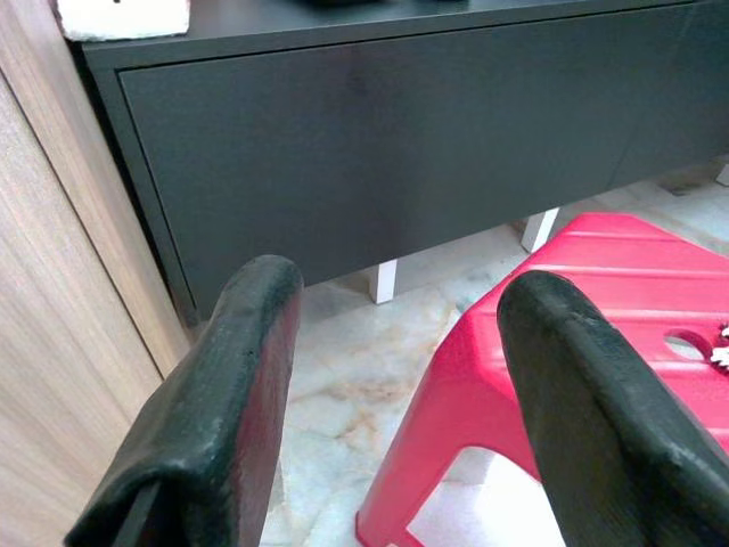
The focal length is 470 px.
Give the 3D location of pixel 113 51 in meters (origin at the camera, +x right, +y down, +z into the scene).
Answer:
(-0.206, -0.181, 0.374)

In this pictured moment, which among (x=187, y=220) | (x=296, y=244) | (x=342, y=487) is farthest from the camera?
(x=342, y=487)

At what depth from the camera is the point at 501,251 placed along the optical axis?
110.1 centimetres

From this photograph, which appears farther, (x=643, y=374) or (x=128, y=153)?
(x=128, y=153)

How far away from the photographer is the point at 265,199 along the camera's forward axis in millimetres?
542

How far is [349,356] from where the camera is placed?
87.3 centimetres

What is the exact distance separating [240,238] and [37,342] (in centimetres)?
26.7

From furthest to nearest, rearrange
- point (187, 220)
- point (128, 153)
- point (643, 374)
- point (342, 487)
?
point (342, 487) → point (187, 220) → point (128, 153) → point (643, 374)

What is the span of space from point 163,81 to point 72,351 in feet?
0.789

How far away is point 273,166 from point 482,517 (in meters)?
0.572

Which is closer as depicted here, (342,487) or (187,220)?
(187,220)

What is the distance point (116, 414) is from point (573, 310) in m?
0.434

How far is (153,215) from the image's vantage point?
1.581 ft

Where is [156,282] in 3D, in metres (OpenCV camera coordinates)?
(-0.213, 0.009, 0.470)

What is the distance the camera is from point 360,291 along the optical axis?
3.227ft

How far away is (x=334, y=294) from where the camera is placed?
3.204 ft

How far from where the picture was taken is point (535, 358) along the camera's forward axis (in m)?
0.087

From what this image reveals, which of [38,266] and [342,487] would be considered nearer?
[38,266]

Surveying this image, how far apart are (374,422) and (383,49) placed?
1.874 ft

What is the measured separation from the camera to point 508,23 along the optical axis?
535 mm

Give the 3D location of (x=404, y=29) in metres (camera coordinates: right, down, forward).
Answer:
(0.041, -0.258, 0.483)

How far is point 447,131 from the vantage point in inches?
23.55

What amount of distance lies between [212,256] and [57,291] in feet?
0.848
